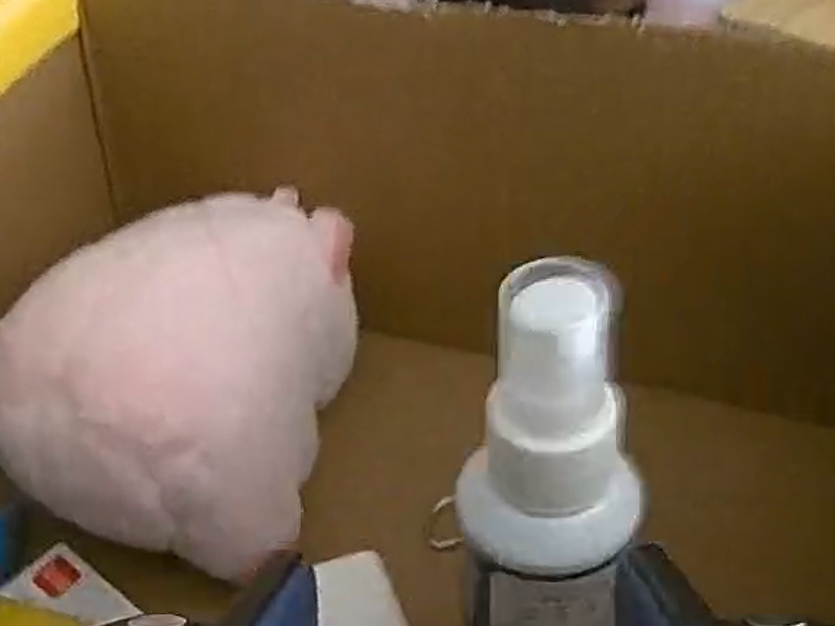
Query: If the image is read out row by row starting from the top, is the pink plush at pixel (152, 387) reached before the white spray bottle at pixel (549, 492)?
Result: Yes.
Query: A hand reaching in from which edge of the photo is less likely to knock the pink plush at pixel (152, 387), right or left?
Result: Right.
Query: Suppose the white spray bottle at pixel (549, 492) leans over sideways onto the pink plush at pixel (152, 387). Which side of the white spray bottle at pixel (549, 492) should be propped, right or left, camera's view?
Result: Left.
